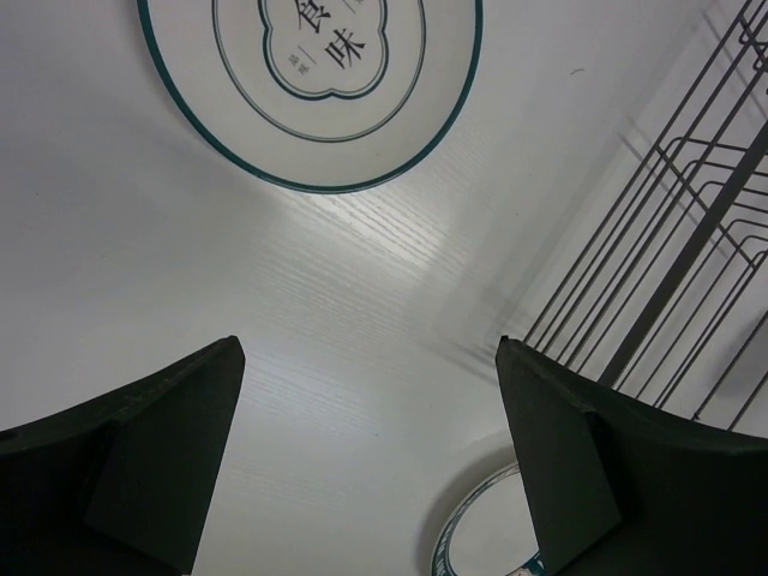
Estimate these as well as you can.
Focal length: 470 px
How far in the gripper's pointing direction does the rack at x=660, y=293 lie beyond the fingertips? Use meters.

0.084 meters along the approach axis.

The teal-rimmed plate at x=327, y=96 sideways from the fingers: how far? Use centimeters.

2.6 centimeters left, roughly.

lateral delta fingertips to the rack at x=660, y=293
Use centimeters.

Roughly 16.1 centimeters right for the rack at x=660, y=293.

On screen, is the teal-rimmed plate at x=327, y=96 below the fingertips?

No.

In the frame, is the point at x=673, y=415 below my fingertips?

Yes.

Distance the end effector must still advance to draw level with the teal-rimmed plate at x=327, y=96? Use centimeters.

The teal-rimmed plate at x=327, y=96 is 16.9 centimeters ahead.

